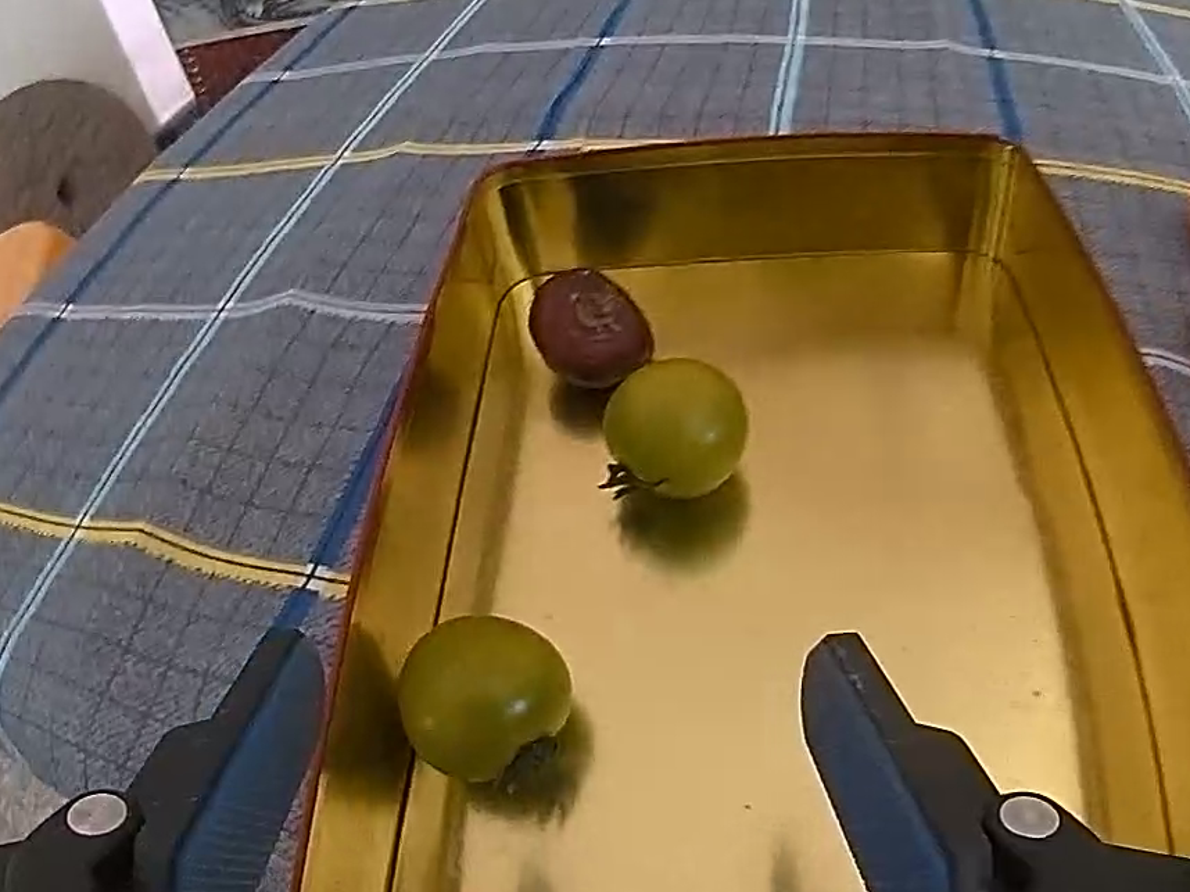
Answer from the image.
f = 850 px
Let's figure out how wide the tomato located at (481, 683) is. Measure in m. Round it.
Around 0.04 metres, I'd say.
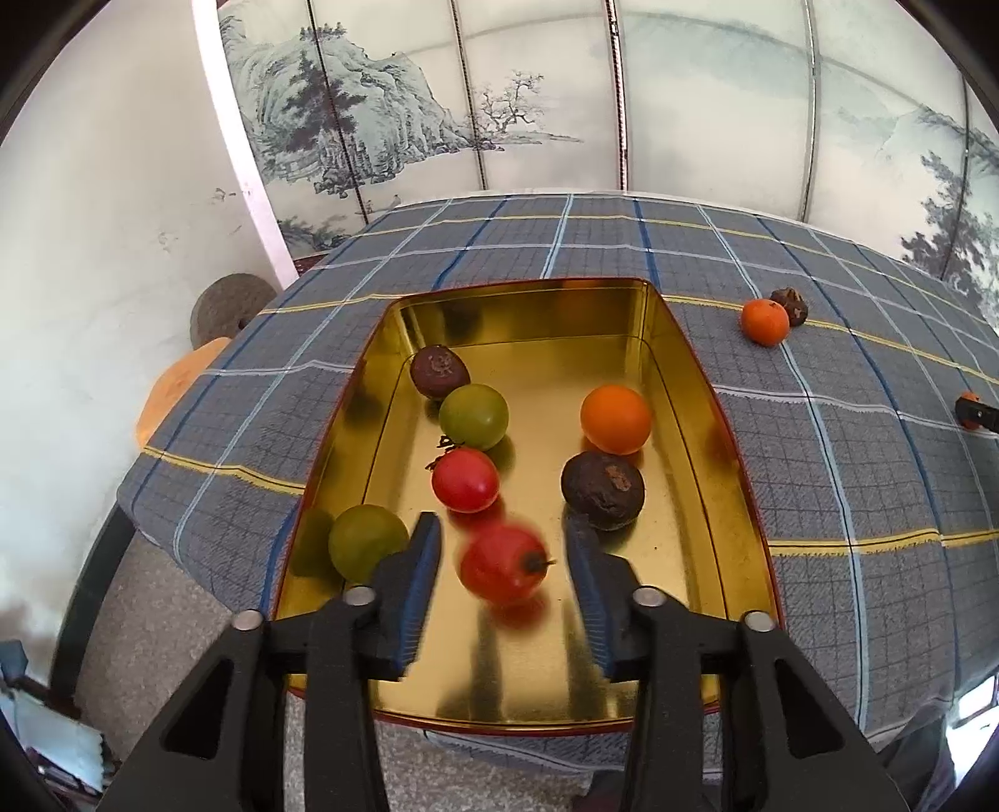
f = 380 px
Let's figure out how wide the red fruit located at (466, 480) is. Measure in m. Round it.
Around 0.03 metres, I'd say.
